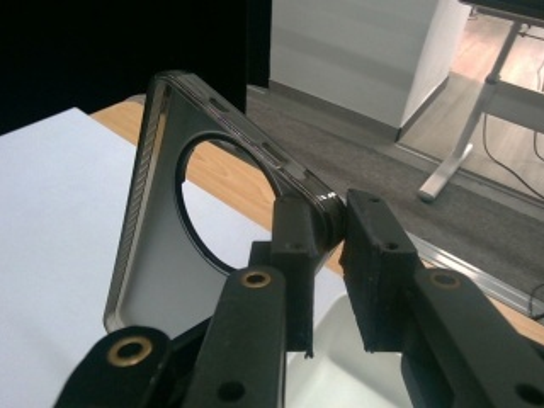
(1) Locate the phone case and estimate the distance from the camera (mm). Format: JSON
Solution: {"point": [153, 223], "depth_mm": 160}
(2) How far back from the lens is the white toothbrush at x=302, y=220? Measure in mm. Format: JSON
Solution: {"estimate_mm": null}
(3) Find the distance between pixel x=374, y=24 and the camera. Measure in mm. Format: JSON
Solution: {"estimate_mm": 1499}
